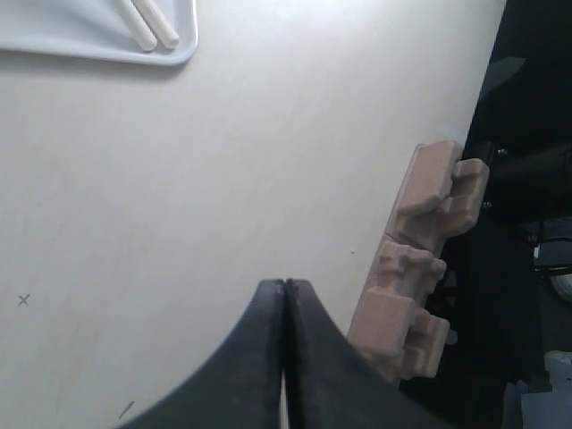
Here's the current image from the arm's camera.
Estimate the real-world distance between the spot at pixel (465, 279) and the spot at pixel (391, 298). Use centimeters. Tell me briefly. Around 13.3 centimeters, point to point.
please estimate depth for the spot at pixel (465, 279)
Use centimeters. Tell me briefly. Its depth is about 47.0 centimeters.
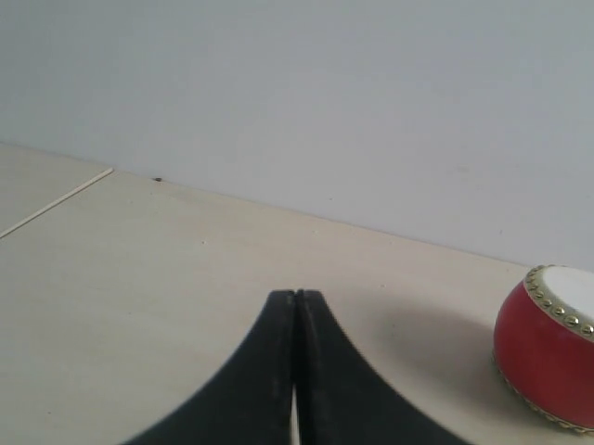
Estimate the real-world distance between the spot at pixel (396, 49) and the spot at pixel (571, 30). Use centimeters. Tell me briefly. Around 17.9 centimeters, point to point.
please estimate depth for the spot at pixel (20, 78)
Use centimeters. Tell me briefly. Its depth is about 63.8 centimeters.
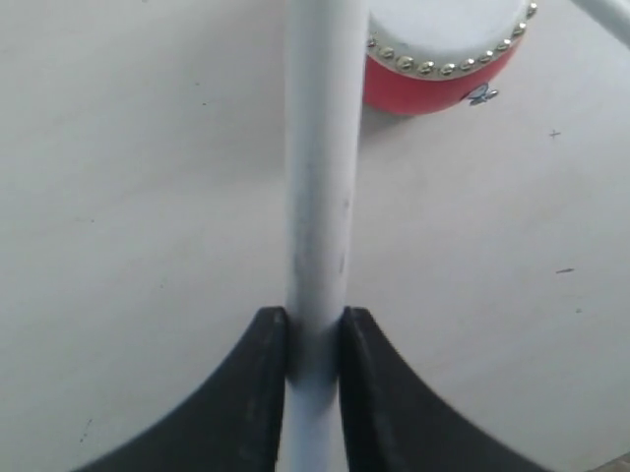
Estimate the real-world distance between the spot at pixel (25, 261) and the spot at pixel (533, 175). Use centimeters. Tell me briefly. Around 38.5 centimeters, point to point.
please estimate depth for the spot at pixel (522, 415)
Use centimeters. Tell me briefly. Its depth is about 36.5 centimeters.
